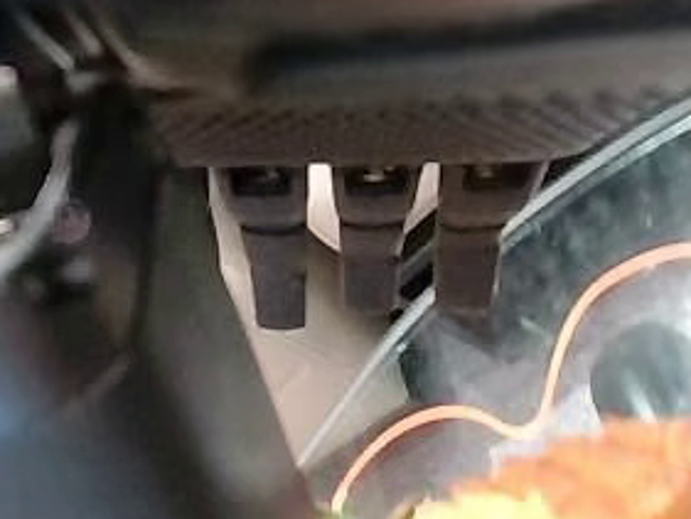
Prompt: How much farther from the camera is pixel (x=443, y=175) than pixel (x=532, y=114)?
(A) 15 mm
(B) 52 mm
(C) 96 mm
(D) 28 mm
Response: B

Prompt: So is pixel (x=200, y=57) further from the camera than 20 mm, would you say?
(A) Yes
(B) No
Response: A

Prompt: i need the depth for pixel (x=588, y=65)
(A) 122 mm
(B) 61 mm
Response: B

Prompt: Find out if pixel (x=104, y=104) is farther than 100 mm from the camera
(A) Yes
(B) No
Response: B

